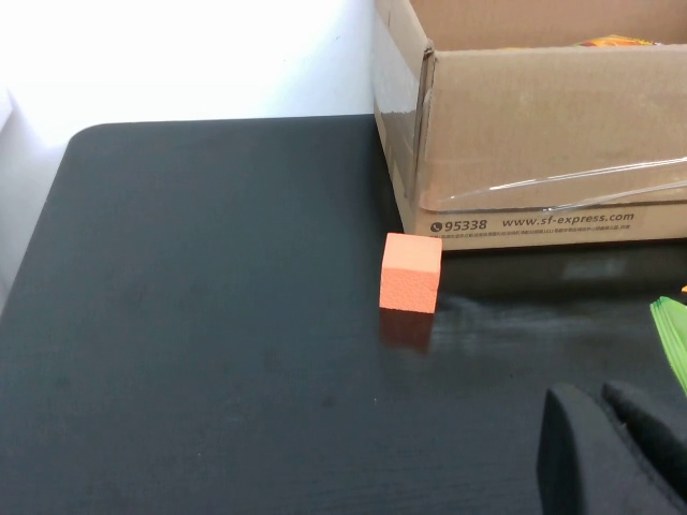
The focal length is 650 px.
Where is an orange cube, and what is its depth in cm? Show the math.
Position in the image: (411, 270)
Endpoints: (406, 310), (415, 235)
Size in the image = √((415 − 406)² + (310 − 235)²) = 76 px
Physical size ≈ 5.2 cm
Depth = focal length × physical size ÷ size in the image = 650 × 5.2 ÷ 76 = 44.5 cm
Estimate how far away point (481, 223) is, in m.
0.461
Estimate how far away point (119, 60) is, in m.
0.586
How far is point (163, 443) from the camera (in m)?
0.353
